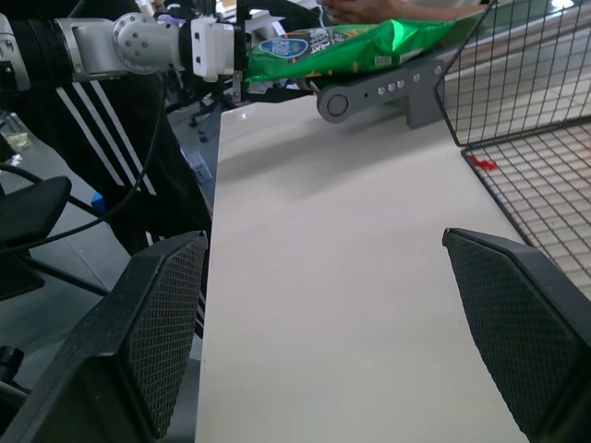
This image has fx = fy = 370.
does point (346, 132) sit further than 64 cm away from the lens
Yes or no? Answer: No.
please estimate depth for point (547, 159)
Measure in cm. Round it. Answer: 32 cm.
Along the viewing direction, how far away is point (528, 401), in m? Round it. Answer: 0.07 m or so.
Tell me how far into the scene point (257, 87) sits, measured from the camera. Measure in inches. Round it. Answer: Around 15 in.
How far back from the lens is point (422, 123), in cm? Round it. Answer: 41 cm from the camera.
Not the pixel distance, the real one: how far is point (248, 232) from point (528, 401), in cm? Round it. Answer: They're about 29 cm apart.
